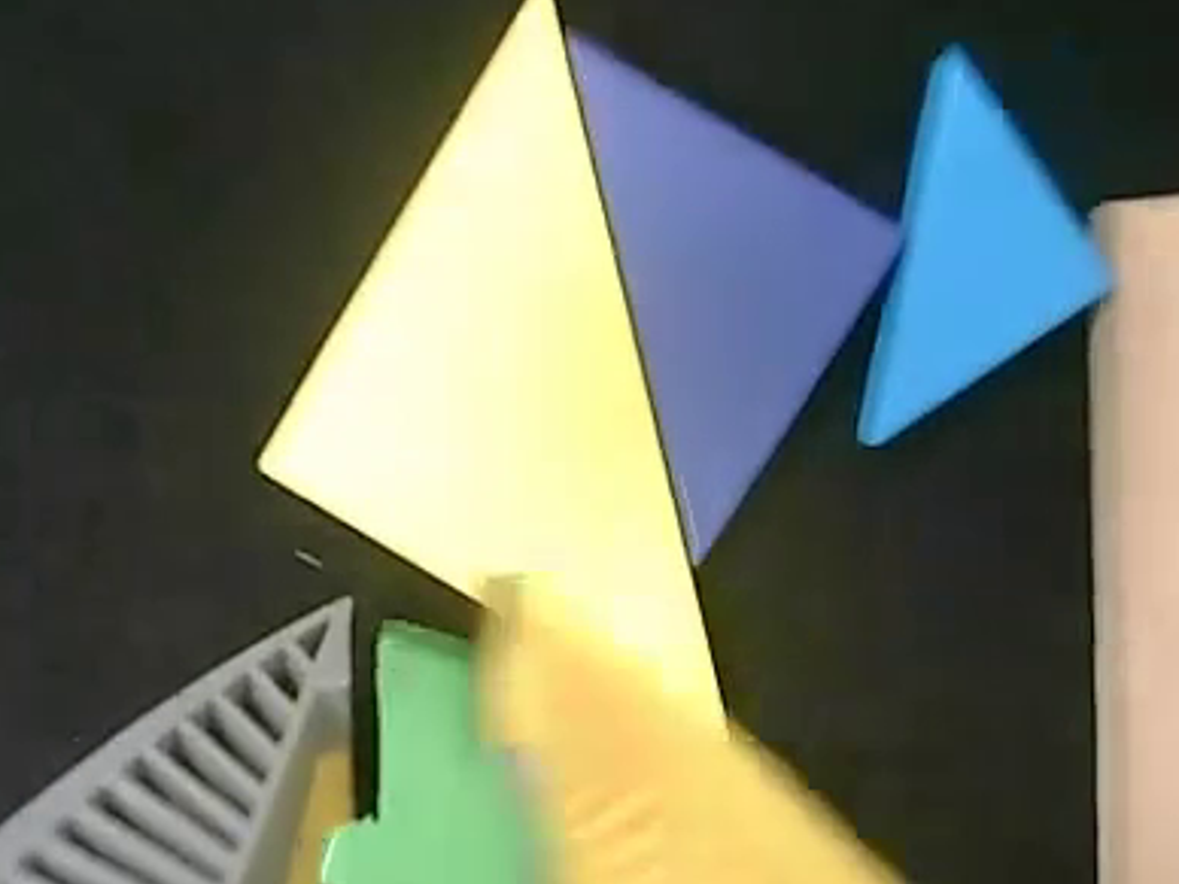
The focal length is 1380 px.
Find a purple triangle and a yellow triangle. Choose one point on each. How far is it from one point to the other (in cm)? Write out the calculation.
Purple triangle: at (727, 280), depth ≈ 16.6 cm
Yellow triangle: at (484, 393), depth ≈ 17.3 cm
Offset across the image ≈ 3.2 cm
Depth offset = 17.3 - 16.6 = 0.7 cm
Straight-line distance = sqrt(offset across the image^2 + depth offset^2) = sqrt(3.2^2 + 0.7^2) = 3.3 cm
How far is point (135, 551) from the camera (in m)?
0.181
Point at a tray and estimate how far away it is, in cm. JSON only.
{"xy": [1153, 694], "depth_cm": 16.9}
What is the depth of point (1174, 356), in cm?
16.4
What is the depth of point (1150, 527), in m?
0.166
